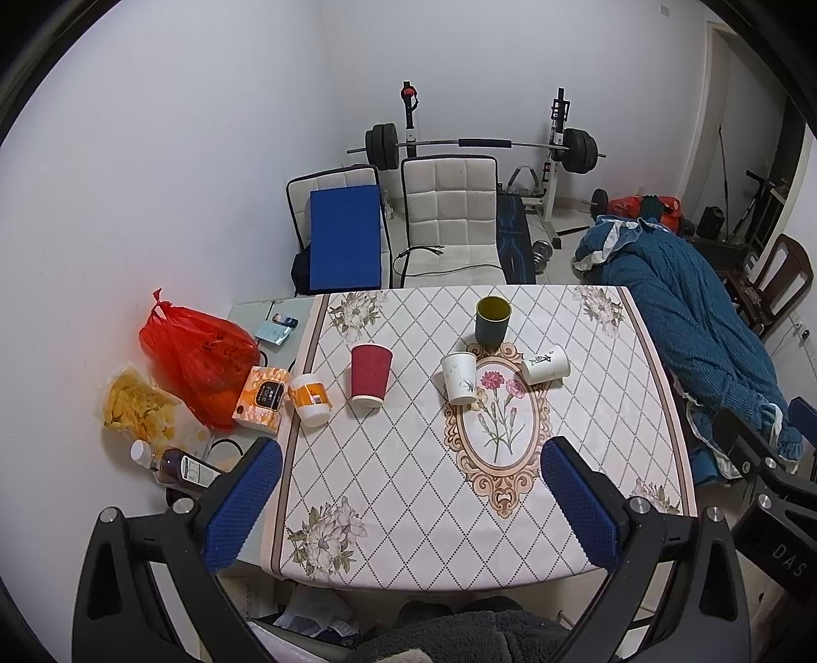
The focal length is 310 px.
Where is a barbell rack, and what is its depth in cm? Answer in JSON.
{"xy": [475, 143], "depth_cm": 169.8}
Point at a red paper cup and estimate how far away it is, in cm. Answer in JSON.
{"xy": [370, 376], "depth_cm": 62.1}
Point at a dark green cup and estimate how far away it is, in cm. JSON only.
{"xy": [492, 320], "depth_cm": 66.9}
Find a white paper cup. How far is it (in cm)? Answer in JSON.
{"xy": [459, 378], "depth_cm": 60.4}
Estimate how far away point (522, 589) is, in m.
0.909
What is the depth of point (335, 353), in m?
0.745
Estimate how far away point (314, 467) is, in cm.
58.4
